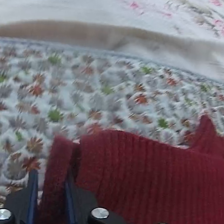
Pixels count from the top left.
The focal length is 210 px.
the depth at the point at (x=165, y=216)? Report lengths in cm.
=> 12.8 centimetres.
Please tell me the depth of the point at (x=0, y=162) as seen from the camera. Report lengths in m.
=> 0.121 metres.
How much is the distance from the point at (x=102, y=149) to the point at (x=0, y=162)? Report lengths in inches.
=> 2.7 inches.
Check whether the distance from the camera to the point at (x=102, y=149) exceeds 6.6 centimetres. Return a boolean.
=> True
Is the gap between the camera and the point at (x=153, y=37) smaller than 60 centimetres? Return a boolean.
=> True
